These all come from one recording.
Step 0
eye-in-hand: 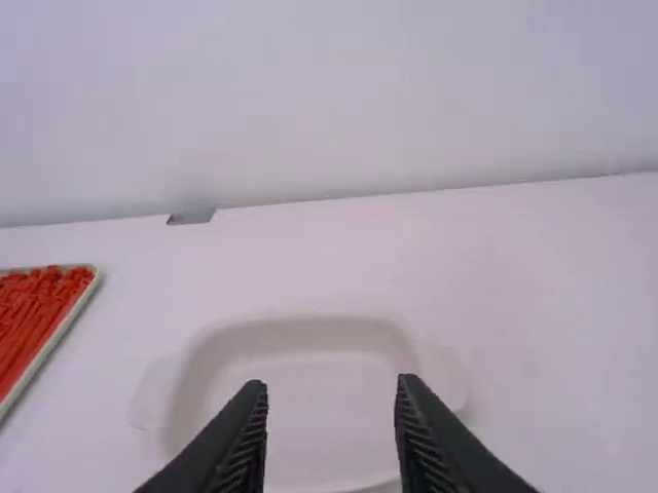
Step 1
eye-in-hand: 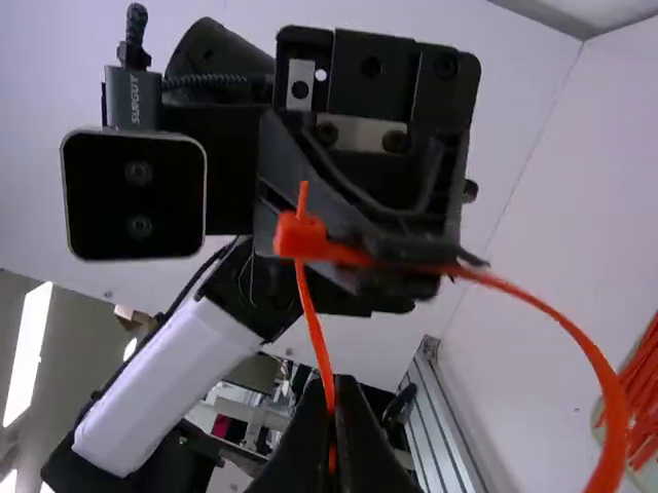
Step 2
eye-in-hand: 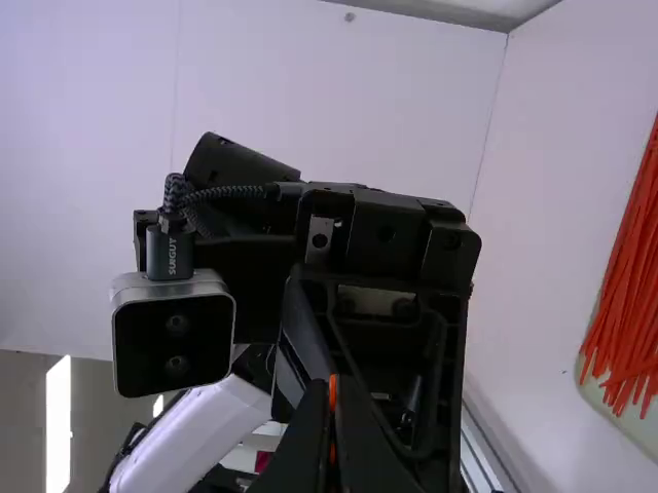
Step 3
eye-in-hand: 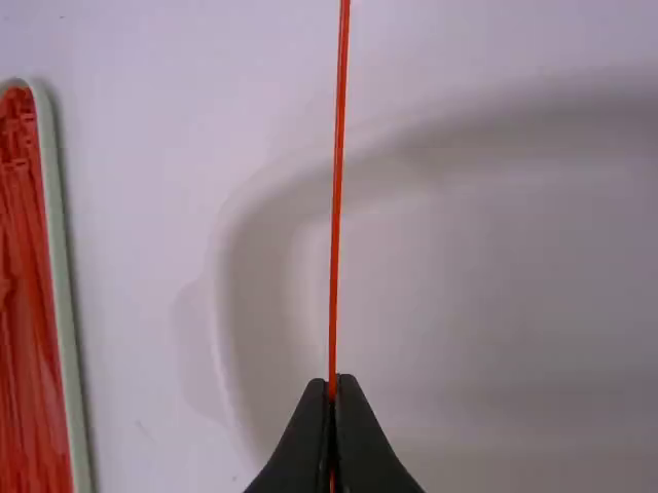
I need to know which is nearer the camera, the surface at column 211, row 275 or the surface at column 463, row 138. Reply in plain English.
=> The surface at column 463, row 138, by the look of it.
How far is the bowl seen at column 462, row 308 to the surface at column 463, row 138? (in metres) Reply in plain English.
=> It's about 0.069 m.
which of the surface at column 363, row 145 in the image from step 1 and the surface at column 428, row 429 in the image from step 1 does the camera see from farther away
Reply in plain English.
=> The surface at column 428, row 429 in the image from step 1 is deeper.
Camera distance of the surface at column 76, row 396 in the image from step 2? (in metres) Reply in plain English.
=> Around 2.861 m.
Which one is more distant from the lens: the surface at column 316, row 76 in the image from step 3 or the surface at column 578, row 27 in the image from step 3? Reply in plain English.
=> The surface at column 316, row 76 in the image from step 3 is more distant.
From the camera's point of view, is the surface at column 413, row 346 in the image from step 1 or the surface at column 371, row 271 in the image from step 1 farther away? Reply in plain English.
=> My answer is the surface at column 413, row 346 in the image from step 1.
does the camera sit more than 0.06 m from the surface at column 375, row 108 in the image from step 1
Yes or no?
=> yes
